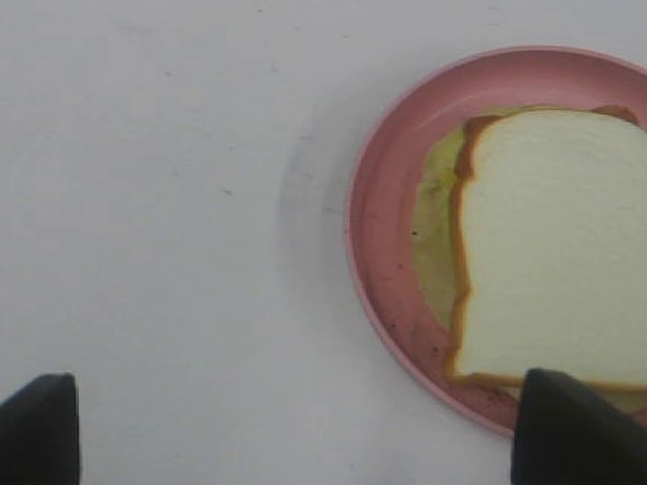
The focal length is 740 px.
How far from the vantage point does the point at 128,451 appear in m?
0.338

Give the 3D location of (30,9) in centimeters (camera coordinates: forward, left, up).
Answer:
(42.5, 16.9, 13.5)

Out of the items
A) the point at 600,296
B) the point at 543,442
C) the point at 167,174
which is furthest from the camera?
the point at 167,174

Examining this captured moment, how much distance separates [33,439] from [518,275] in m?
0.262

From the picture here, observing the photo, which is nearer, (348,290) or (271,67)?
(348,290)

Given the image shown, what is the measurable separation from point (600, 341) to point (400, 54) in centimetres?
19.7

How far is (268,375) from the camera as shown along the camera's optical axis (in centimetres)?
35.4

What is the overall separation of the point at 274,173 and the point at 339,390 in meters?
0.120

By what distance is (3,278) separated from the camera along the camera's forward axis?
0.365 meters

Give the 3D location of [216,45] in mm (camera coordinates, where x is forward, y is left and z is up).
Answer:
(422, 61, 113)

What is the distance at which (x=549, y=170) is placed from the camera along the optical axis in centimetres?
34.9

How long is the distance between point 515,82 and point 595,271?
124 millimetres

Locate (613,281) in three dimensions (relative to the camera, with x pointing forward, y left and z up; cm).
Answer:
(33.0, -12.6, -1.7)

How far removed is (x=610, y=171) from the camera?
351mm

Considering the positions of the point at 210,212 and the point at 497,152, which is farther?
the point at 210,212

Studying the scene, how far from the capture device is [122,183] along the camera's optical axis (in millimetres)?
388

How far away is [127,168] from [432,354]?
0.185 m

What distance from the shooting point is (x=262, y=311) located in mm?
365

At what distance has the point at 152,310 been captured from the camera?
0.363 meters

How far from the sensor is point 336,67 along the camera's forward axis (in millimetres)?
421

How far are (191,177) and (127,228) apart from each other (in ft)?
0.140

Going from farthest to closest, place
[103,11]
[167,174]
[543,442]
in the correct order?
[103,11] → [167,174] → [543,442]

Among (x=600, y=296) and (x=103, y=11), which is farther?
(x=103, y=11)
